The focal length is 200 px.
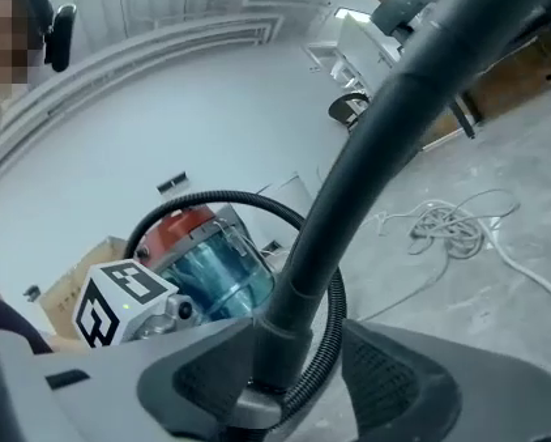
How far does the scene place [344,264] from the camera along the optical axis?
0.616 meters

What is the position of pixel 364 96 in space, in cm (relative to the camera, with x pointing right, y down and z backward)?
(104.9, -151.0, -200.4)

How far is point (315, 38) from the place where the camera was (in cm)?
286.5

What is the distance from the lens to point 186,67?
2.006 meters

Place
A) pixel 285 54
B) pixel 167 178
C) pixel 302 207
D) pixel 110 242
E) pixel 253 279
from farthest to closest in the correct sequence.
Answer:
pixel 285 54, pixel 167 178, pixel 302 207, pixel 110 242, pixel 253 279

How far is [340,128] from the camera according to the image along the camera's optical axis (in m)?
2.506

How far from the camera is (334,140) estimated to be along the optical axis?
7.940 ft

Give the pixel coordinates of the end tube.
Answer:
(394,134)

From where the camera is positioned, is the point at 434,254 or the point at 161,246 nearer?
the point at 434,254

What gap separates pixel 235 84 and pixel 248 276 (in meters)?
2.482

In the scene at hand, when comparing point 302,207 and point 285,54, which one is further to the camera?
point 285,54

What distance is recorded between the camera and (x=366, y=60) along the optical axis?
262.7 centimetres

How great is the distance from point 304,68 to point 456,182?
3.029 meters

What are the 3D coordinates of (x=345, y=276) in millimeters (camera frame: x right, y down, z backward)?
(202, 162, -541)

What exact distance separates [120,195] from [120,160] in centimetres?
36.2

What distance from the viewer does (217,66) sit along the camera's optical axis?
2130 millimetres

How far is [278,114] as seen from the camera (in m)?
2.224

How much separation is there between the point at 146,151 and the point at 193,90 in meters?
0.898
